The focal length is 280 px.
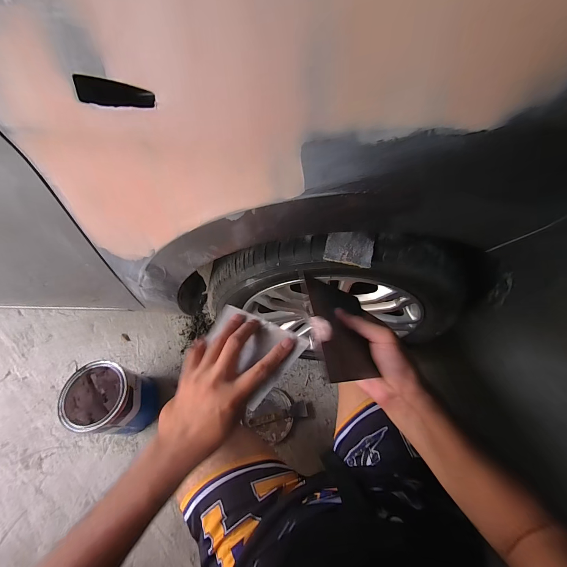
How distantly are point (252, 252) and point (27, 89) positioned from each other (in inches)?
12.78

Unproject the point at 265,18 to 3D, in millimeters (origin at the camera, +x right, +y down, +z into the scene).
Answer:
(-14, -211, 222)

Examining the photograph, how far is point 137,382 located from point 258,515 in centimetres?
47.2

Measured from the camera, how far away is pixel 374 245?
0.438m

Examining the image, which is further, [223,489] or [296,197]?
[223,489]

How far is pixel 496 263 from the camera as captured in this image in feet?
1.782

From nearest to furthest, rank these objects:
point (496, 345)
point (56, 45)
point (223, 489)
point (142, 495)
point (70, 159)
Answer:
1. point (56, 45)
2. point (142, 495)
3. point (70, 159)
4. point (223, 489)
5. point (496, 345)

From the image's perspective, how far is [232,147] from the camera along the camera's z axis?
0.282 m

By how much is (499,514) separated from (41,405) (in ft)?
3.745

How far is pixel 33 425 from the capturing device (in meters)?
0.834

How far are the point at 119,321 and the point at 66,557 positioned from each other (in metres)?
0.853

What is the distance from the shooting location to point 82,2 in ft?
0.697

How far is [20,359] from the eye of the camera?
3.120 ft

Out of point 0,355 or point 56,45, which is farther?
point 0,355

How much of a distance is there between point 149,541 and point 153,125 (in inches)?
35.70

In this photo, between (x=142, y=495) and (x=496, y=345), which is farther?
(x=496, y=345)

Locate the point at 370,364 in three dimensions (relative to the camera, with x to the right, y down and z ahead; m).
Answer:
(0.102, 0.095, 0.335)

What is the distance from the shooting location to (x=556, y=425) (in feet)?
2.708

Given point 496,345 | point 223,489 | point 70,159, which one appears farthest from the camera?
point 496,345

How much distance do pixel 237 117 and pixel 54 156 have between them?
8.48 inches

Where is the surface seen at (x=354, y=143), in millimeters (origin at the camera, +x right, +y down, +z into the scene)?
(69, -139, 278)

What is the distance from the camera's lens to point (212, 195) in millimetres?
322

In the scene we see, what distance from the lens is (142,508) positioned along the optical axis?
0.278 metres
